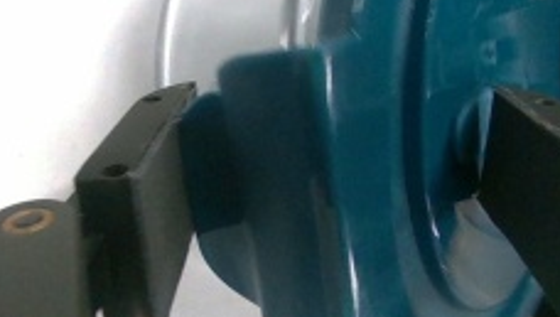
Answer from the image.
farther of the spot at pixel (60, 99) and the spot at pixel (421, 305): The spot at pixel (60, 99).
depth at the spot at pixel (529, 18): 12.8 cm.
d(the spot at pixel (320, 264), the spot at pixel (529, 18)): 8.6 cm.
the spot at pixel (337, 303) depth estimate: 8.8 cm.
the spot at pixel (320, 264) observed depth: 8.7 cm.
the spot at pixel (541, 207) distance from viewpoint: 9.0 cm.
